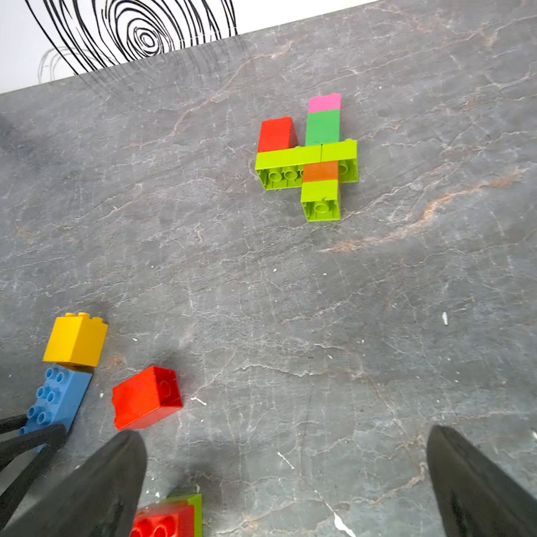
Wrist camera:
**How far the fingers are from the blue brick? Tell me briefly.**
27.2 cm, roughly.

